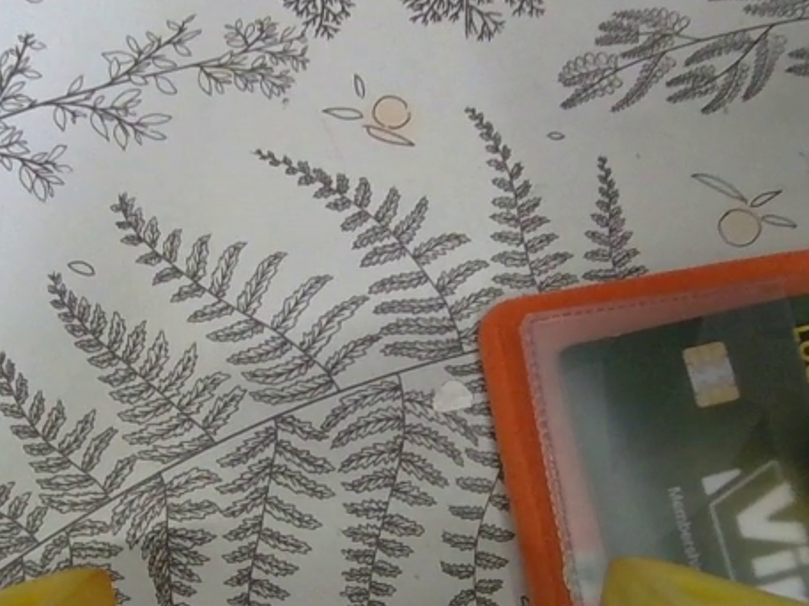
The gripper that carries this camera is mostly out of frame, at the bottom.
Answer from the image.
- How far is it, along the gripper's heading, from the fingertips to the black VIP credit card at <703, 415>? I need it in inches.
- 1.5 in
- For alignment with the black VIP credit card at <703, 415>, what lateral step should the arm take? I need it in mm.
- right by 63 mm
